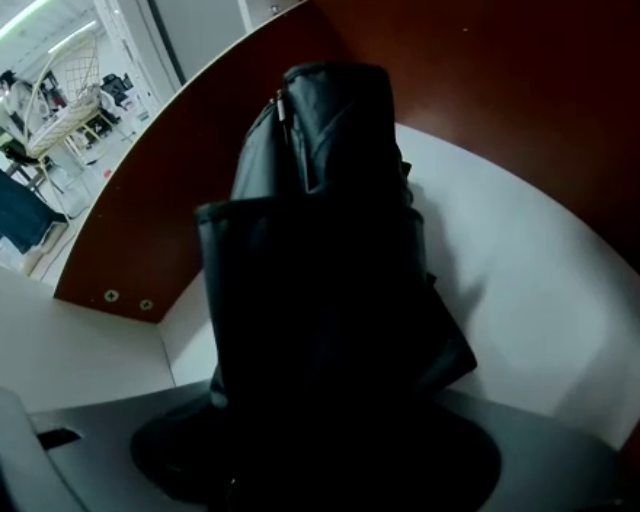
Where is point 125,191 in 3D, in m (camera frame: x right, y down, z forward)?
(-0.121, -0.042, 0.108)

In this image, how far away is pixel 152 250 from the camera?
14.1 cm

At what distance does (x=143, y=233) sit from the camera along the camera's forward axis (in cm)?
12.9

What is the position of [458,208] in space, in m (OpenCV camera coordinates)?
(0.089, -0.031, 0.128)

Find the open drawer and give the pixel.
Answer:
[541,287]

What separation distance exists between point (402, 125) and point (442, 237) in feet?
0.338

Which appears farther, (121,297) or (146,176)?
(121,297)

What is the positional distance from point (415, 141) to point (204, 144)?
0.152m

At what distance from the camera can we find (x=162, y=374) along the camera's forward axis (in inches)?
5.66

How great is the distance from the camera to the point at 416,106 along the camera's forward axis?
131 millimetres

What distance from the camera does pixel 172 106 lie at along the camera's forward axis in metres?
0.098

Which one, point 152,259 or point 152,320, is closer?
point 152,259

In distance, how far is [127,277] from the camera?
0.137 metres

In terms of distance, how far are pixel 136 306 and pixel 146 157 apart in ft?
0.421

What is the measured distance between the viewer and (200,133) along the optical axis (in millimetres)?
117

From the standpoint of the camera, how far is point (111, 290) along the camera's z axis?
0.437ft

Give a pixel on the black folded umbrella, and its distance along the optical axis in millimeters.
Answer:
[316, 274], 71 millimeters

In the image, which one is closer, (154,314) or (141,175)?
(141,175)

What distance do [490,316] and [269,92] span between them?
0.631 feet
